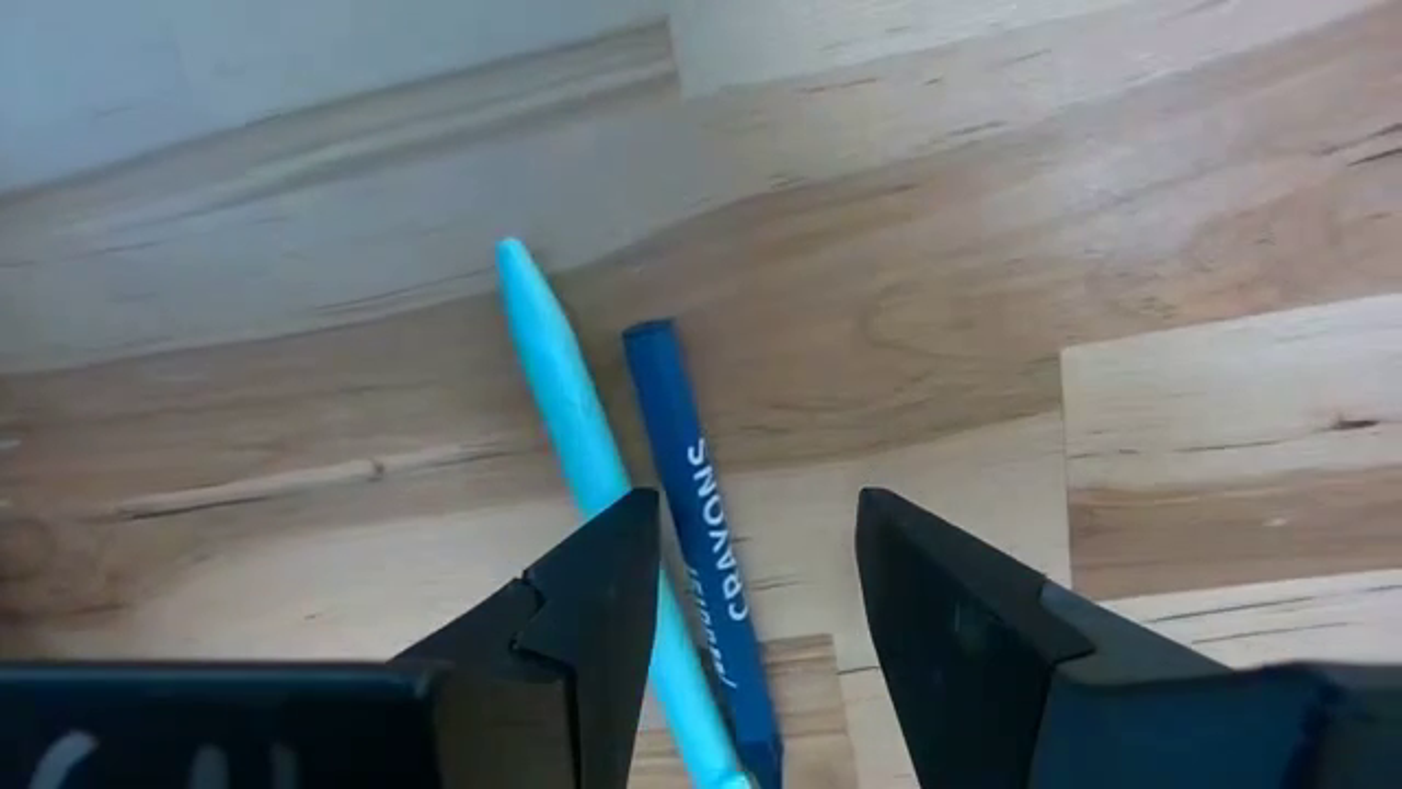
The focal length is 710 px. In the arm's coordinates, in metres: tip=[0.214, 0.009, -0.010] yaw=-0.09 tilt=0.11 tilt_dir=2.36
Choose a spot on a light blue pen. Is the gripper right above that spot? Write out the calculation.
Light blue pen: pixel (548, 347)
Where the gripper would land: (771, 500)
Offset right in the picture ≈ -0.035 m
Offset up in the picture ≈ 0.026 m
Picture right, in the arm's axes = (cos(yaw), sin(yaw)) = (cos(-0.09), sin(-0.09)) = (0.996, -0.090)
Picture up, in the arm's axes = (-sin(yaw), cos(yaw)) = (0.090, 0.996)
Move = offset right × picture right + offset up × picture up = -0.035 × (0.996, -0.090) + 0.026 × (0.090, 0.996) = (-0.033, 0.029) m
Goal = tip + move = (0.214, 0.009) + (-0.033, 0.029) = (0.181, 0.038) m
Distance to move = √((-0.033)² + 0.029²) = 0.044 m
Lined up (within 0.02 m)? 0.044 ≥ 0.02, so no
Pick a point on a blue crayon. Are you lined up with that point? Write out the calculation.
Blue crayon: pixel (649, 340)
Where the gripper would land: (771, 500)
Offset right in the picture ≈ -0.020 m
Offset up in the picture ≈ 0.027 m
Picture right, in the arm's axes = (cos(yaw), sin(yaw)) = (cos(-0.09), sin(-0.09)) = (0.996, -0.090)
Picture up, in the arm's axes = (-sin(yaw), cos(yaw)) = (0.090, 0.996)
Move = offset right × picture right + offset up × picture up = -0.020 × (0.996, -0.090) + 0.027 × (0.090, 0.996) = (-0.017, 0.029) m
Goal = tip + move = (0.214, 0.009) + (-0.017, 0.029) = (0.197, 0.038) m
Distance to move = √((-0.017)² + 0.029²) = 0.034 m
Lined up (within 0.02 m)? 0.034 ≥ 0.02, so no
